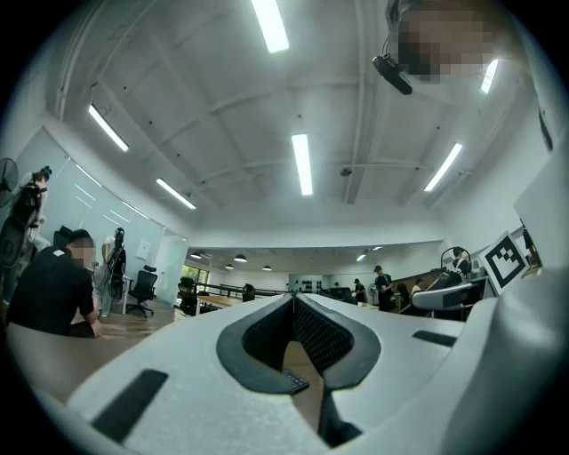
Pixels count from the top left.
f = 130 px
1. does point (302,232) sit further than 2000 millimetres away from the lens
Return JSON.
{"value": true}
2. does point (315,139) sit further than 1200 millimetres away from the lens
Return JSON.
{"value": true}
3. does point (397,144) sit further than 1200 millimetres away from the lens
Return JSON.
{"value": true}
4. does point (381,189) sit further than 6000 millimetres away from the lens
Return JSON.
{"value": false}
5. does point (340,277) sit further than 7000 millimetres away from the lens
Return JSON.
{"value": false}
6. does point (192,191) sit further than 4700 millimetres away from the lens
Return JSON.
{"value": false}
